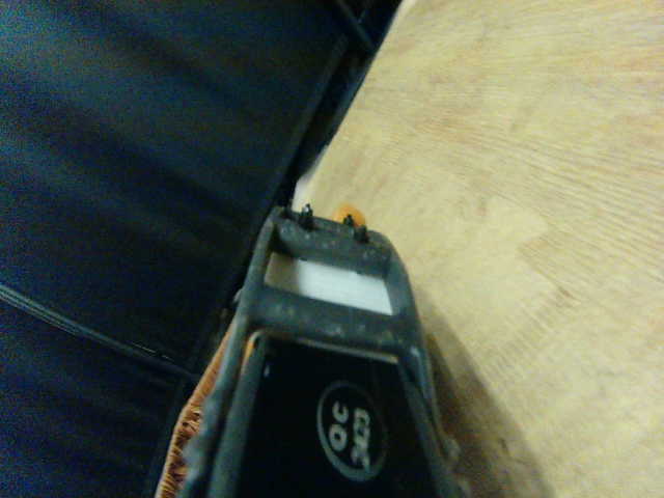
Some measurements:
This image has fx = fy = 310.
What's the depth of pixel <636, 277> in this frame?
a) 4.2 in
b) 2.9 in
a) 4.2 in
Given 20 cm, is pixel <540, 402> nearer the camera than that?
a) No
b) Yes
b) Yes
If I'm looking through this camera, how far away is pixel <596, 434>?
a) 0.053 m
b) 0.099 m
b) 0.099 m
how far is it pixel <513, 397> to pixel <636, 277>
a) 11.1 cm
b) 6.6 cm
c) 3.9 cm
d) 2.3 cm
b) 6.6 cm
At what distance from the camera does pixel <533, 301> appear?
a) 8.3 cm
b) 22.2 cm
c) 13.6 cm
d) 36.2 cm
c) 13.6 cm
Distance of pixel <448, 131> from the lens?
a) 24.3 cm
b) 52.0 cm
a) 24.3 cm
